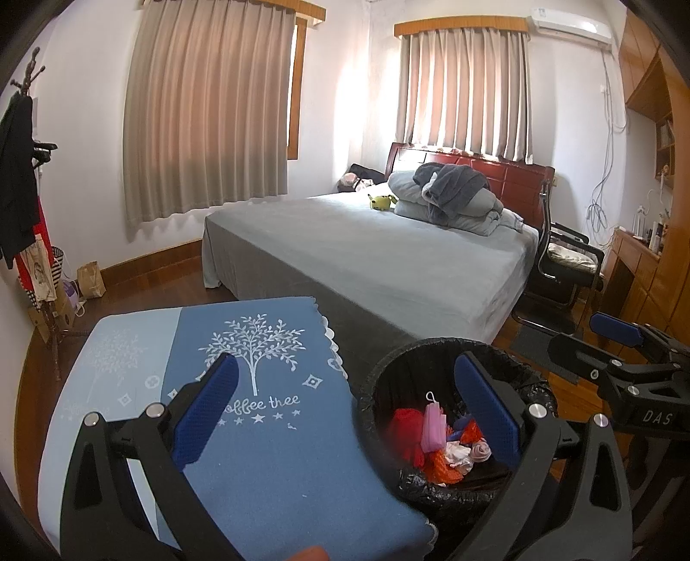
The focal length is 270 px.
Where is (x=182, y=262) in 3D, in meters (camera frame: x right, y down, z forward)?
(-1.425, -0.180, 1.959)

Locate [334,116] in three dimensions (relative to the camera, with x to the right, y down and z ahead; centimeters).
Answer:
(-15.8, -191.8, 261.0)

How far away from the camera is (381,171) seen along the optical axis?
2953mm

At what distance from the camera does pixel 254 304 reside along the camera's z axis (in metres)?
0.587

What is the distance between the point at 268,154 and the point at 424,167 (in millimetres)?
1425

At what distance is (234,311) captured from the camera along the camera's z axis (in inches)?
21.89

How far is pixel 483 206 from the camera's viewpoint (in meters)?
1.391

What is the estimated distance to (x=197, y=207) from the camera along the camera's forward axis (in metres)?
1.865

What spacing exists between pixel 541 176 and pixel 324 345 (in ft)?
7.641

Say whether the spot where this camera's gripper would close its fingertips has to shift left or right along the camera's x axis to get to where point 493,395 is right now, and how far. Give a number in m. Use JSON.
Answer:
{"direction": "right", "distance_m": 0.053}

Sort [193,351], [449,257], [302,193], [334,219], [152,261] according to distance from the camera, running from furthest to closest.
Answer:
[302,193] > [152,261] > [334,219] > [449,257] > [193,351]

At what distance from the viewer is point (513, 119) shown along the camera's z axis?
1696 mm

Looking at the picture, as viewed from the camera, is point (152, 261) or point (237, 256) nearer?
point (237, 256)

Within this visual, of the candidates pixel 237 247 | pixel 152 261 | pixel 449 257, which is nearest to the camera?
pixel 449 257

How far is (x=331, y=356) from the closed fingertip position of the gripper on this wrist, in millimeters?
355

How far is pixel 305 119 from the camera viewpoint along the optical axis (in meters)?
2.367

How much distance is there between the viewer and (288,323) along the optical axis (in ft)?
1.775

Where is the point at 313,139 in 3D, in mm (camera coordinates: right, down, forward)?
(-372, -1552, 2548)

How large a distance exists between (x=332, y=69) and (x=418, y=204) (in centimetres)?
212.3

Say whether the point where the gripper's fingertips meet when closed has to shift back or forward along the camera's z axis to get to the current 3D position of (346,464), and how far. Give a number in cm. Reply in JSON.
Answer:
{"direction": "forward", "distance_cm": 14.6}

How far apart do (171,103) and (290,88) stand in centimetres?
120.8

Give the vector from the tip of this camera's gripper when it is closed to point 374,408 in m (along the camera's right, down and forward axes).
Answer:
(0.038, 0.144, 0.217)

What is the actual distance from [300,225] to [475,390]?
52.59 inches

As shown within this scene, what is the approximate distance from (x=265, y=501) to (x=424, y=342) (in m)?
0.379

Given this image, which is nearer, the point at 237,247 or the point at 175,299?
the point at 237,247

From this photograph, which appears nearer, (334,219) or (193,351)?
(193,351)

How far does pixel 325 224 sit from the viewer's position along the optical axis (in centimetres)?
139.9
